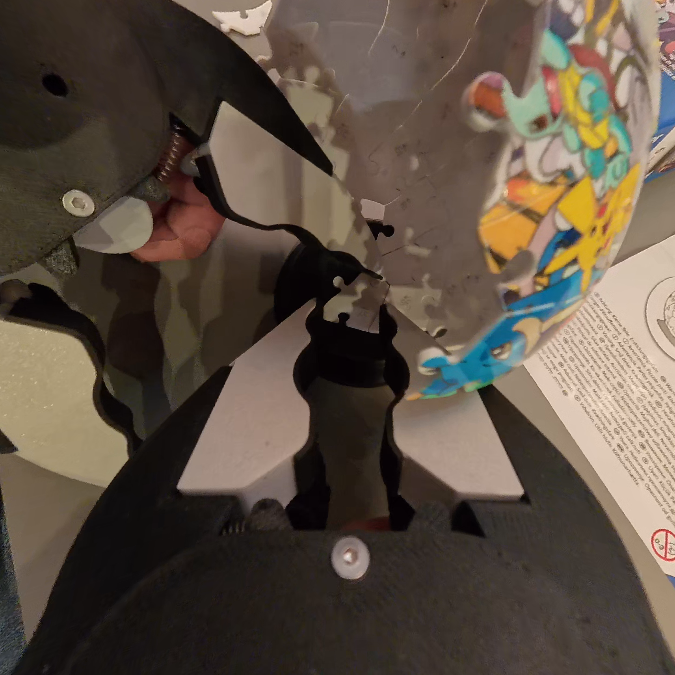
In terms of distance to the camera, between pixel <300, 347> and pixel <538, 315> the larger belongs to pixel <300, 347>.
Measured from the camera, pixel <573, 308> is 62 millimeters away.
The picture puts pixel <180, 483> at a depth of 65 millimeters.
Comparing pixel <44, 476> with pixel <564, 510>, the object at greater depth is pixel <44, 476>.
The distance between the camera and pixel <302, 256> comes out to 166 millimeters.
